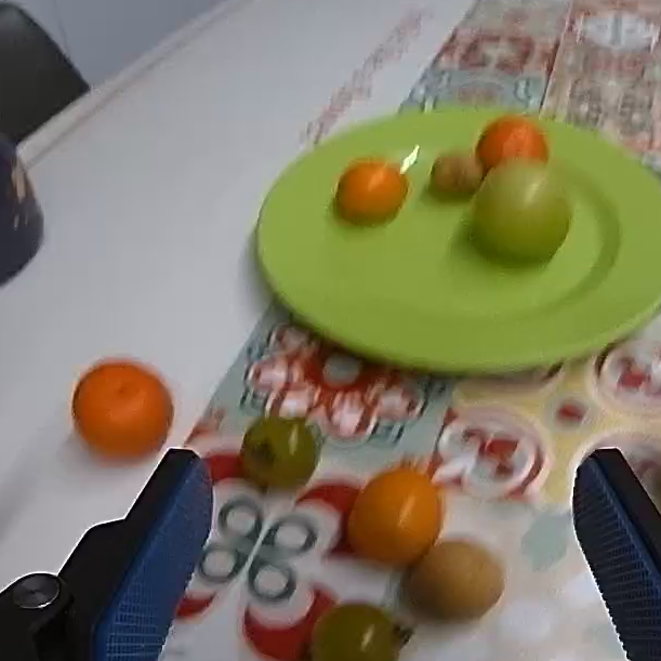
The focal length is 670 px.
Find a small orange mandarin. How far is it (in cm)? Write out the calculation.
Pixel: (395, 513)
Edges: (355, 497), (439, 536)
Span in the image = √((439 - 355)² + (536 - 497)²) = 93 px
Real span ≈ 3.1 cm
Depth = focal length · real span / span in the image = 670 · 3.1 / 93 = 22.3 cm
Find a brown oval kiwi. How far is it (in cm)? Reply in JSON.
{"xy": [454, 578], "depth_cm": 19.0}
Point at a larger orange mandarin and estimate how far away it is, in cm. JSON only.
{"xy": [121, 405], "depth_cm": 23.9}
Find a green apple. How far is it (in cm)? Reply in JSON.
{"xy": [521, 210], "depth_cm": 30.6}
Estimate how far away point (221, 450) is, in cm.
25.8
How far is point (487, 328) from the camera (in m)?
0.283
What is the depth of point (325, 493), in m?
0.242
